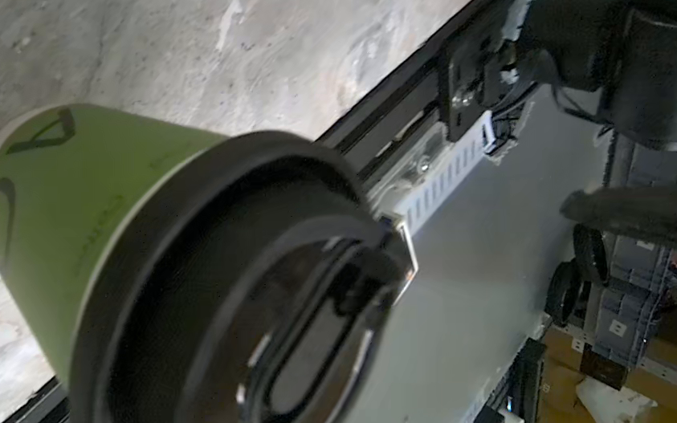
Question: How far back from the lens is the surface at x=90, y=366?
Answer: Approximately 9.4cm.

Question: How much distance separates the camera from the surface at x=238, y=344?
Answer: Looks like 10.2cm.

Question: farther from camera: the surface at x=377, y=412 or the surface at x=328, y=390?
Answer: It would be the surface at x=377, y=412.

